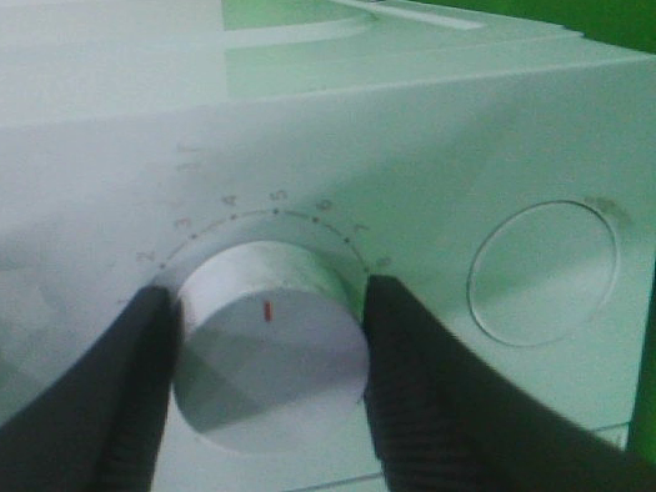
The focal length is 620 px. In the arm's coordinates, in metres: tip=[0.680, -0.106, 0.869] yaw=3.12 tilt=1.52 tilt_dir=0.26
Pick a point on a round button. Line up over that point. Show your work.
Round button: at (541, 275)
Going straight down, the gripper lands at: (257, 331)
Error right in the image ≈ -0.009 m, after correcting for the viewing angle (in raw pixels, the point is right of the landing spot)
Error up in the image ≈ 0.004 m
Image right, in the arm's axes = (cos(yaw), sin(yaw)) = (cos(3.12), sin(3.12)) = (-1.000, 0.022)
Image up, in the arm's axes = (-sin(yaw), cos(yaw)) = (-0.022, -1.000)
Move = error right · image right + error up · image up = -0.009 · (-1.000, 0.022) + 0.004 · (-0.022, -1.000) = (0.009, -0.004) m
Target = tip + move = (0.680, -0.106) + (0.009, -0.004) = (0.689, -0.110) m
Distance to move = √(0.009² + (-0.004)²) = 0.010 m
Lined up before the move (within 0.02 m)? 0.010 < 0.02, so yes
